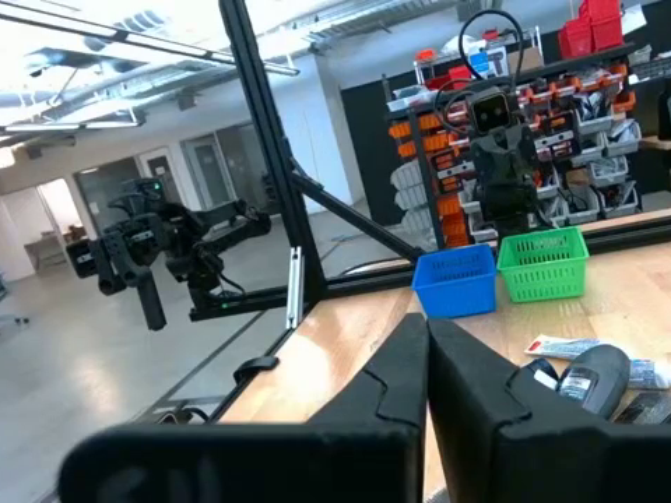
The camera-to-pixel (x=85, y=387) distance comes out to 289 cm.
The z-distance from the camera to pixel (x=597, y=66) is 187 cm.
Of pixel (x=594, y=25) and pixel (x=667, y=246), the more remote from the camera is pixel (x=594, y=25).
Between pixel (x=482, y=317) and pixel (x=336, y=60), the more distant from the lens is pixel (x=336, y=60).
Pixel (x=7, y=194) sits 480 cm from the camera.
